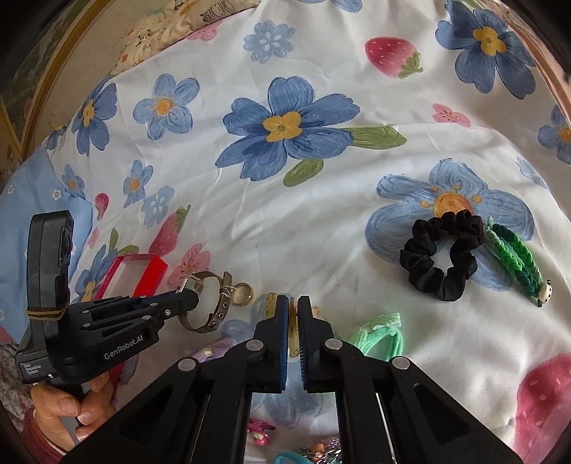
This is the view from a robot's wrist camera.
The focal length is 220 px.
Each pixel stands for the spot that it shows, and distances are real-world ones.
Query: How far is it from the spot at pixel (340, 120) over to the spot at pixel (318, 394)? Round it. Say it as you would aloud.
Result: Fourteen inches
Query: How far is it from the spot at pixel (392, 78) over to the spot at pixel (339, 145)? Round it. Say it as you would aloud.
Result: Nine inches
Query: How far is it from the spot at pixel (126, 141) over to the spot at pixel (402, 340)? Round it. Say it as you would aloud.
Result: Twenty-six inches
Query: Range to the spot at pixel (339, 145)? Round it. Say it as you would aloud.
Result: Eleven inches
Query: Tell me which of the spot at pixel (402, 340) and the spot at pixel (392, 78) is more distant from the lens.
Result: The spot at pixel (392, 78)
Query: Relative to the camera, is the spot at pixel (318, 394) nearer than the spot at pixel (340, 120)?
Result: Yes
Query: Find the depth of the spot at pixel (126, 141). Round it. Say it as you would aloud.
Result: Sixteen inches
